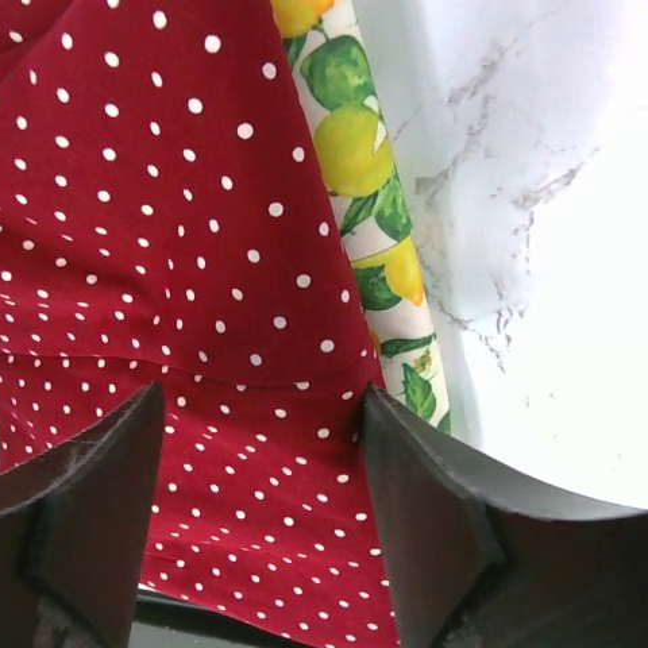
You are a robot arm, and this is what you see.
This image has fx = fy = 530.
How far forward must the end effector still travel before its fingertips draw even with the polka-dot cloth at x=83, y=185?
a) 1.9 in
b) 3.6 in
a
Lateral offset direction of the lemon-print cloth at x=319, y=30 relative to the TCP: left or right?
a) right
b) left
a
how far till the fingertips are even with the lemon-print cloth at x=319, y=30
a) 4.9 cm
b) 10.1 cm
a
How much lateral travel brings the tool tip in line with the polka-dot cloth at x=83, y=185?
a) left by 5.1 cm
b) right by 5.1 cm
a
